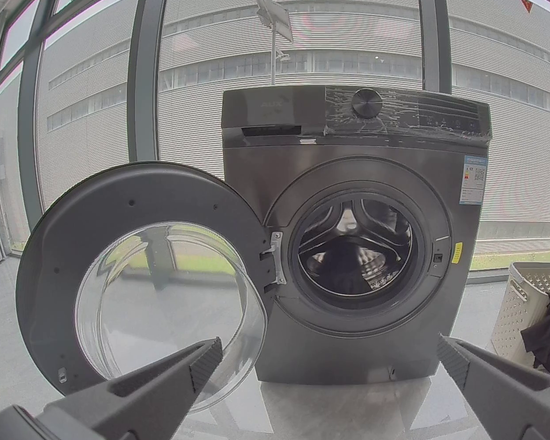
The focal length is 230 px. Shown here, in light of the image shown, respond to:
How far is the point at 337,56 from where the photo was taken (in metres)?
0.944

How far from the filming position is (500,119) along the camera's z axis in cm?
78.5

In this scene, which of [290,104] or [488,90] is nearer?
[290,104]

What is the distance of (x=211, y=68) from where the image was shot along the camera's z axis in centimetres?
109.5

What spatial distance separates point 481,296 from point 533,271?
45.5 centimetres

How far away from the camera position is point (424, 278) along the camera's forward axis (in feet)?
1.541

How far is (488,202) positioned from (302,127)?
1.222m

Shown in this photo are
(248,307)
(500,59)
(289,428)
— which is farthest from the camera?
(500,59)

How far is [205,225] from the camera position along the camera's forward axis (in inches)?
14.59

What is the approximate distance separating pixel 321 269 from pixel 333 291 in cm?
7.6

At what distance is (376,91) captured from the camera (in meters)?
0.384

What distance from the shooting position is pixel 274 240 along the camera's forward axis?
1.696ft

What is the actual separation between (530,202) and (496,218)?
0.303 metres

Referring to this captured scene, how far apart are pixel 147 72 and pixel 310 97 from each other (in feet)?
3.782

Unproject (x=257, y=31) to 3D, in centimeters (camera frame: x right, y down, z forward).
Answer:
(-13.4, -97.7, 100.2)

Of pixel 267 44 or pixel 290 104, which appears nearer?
pixel 290 104

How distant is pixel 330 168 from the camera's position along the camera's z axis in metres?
0.447

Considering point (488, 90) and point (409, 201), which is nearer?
point (409, 201)

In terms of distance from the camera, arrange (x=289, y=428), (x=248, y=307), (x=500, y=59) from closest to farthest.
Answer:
(x=248, y=307) < (x=289, y=428) < (x=500, y=59)

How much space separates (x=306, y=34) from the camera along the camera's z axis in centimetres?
95.3

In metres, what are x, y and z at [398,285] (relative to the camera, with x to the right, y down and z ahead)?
(0.300, 0.165, 0.497)

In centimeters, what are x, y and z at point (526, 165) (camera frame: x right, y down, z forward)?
(142.1, -34.1, 80.3)

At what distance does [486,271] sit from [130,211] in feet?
5.631
